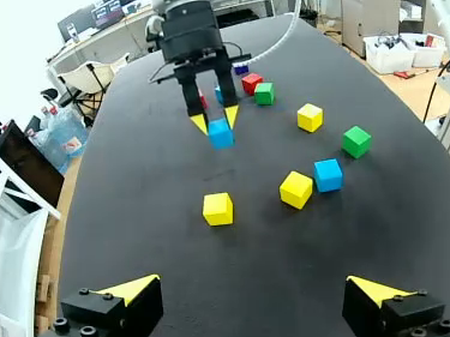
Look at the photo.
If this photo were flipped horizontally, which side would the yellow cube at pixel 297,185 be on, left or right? left
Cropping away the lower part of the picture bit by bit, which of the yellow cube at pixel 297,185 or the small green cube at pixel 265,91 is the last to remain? the small green cube
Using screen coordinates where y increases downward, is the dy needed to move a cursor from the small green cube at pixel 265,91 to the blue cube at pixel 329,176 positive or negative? positive
